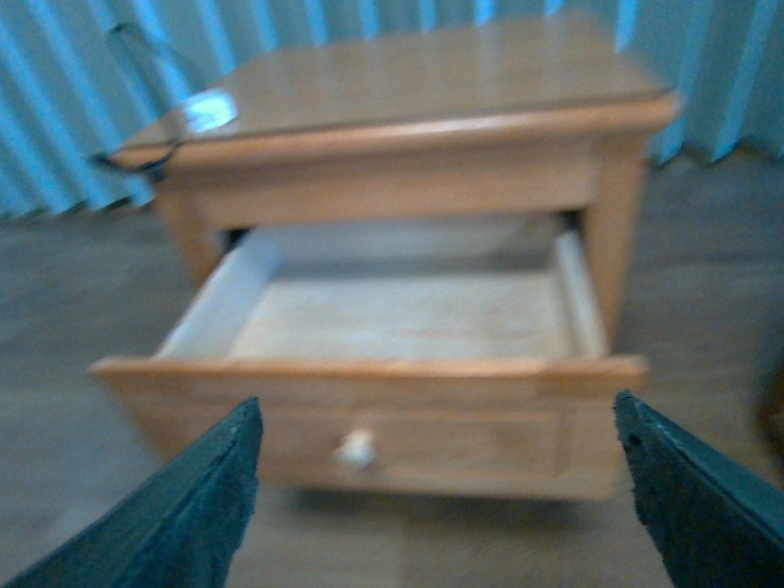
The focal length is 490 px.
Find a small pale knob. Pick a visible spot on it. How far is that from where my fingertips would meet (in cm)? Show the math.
Where the fingertips would meet: pixel (431, 409), depth ≈ 10.0 cm
Small pale knob: pixel (358, 450), depth ≈ 34.5 cm
Ahead = object depth - fingertip depth = 34.5 - 10.0 = 24.5 cm
Right of the fingertips ≈ -3.2 cm
Down from the fingertips ≈ 8.4 cm
Distance = √(ahead² + right² + down²) = √(24.5² + (-3.2)² + 8.4²) = 26.1 cm
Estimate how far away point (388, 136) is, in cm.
40.1
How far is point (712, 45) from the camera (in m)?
1.114
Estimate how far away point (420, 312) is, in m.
0.512
